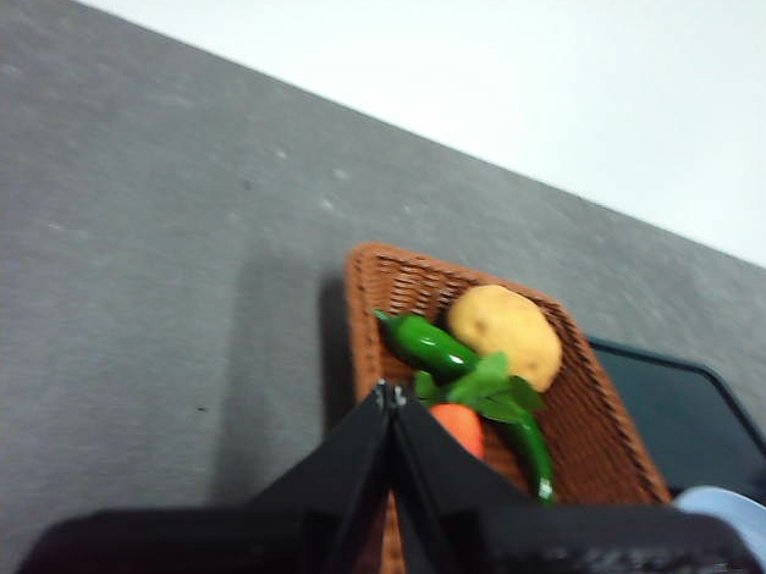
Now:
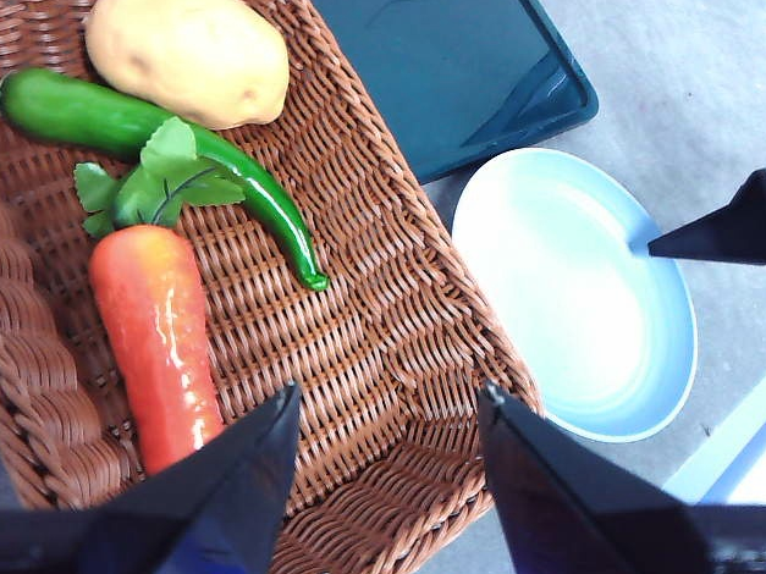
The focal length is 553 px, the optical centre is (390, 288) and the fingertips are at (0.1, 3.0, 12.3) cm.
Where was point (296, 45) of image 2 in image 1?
[565, 353]
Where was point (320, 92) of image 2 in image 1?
[578, 384]
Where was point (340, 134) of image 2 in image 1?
[589, 415]
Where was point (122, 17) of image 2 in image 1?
[482, 300]
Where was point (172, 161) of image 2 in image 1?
[492, 376]
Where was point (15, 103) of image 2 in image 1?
[401, 327]
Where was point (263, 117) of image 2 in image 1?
[535, 386]
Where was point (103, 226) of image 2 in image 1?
[431, 404]
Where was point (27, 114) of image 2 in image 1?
[405, 335]
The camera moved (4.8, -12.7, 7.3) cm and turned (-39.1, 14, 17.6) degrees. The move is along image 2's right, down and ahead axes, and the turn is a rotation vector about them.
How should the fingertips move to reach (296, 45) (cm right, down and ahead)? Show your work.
Match in image 1: (565, 353)
Lens distortion: small
Without the rotation = (565, 353) rotated by (39.1, -14, -17.6) degrees = (388, -99)
Disparity in y = -99 - 45 = -144 px
Pixels from centre = -99 - 288 = -387 px
Depth = (focal length · move down - pixels from centre · move ahead) / disparity = (553 · (-12.7) - (-387) · 7.3) / (-144) = (-7023.1 - (-2825.1)) / (-144) = -4198 / (-144) = 29.2 cm
Right of the camera = (x - centre x) · depth / focal length = (296 - 390) · 29.2 / 553 = -5.0 cm
Down from the camera = (y - centre y) · depth / focal length = (45 - 288) · 29.2 / 553 = -12.8 cm
From the fingertips = (right, down, depth) - fingertips = (-5.0, -12.8, 29.2) - (0.1, 3.0, 12.3) = (-5.1, -15.8, 16.9) cm
Between the fingers? no
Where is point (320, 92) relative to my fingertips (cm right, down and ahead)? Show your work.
Match in image 1: (578, 384)
Lens distortion: small
Without the rotation = (578, 384) rotated by (39.1, -14, -17.6) degrees = (408, -62)
Disparity in y = -62 - 92 = -154 px
Pixels from centre = -62 - 288 = -350 px
Depth = (focal length · move down - pixels from centre · move ahead) / disparity = (553 · (-12.7) - (-350) · 7.3) / (-154) = (-7023.1 - (-2555)) / (-154) = -4468.1 / (-154) = 29.0 cm
Right of the camera = (x - centre x) · depth / focal length = (320 - 390) · 29.0 / 553 = -3.7 cm
Down from the camera = (y - centre y) · depth / focal length = (92 - 288) · 29.0 / 553 = -10.3 cm
From the fingertips = (right, down, depth) - fingertips = (-3.7, -10.3, 29.0) - (0.1, 3.0, 12.3) = (-3.8, -13.3, 16.7) cm
Between the fingers? no
